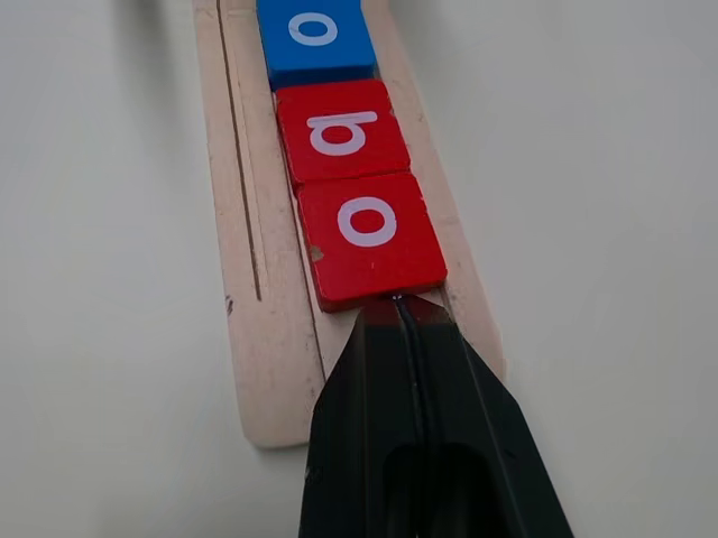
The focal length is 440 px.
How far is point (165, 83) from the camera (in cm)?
13.5
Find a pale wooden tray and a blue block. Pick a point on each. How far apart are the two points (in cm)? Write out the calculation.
Pale wooden tray: pixel (287, 344), depth ≈ 10.4 cm
Blue block: pixel (330, 49), depth ≈ 13.0 cm
Difference in the image plane ≈ 8.3 cm
Depth difference = 13.0 - 10.4 = 2.6 cm
Distance = √(difference in the image plane² + depth difference²) = √(8.3² + 2.6²) = 8.7 cm
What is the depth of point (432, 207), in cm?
12.2
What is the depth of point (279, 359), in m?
0.103
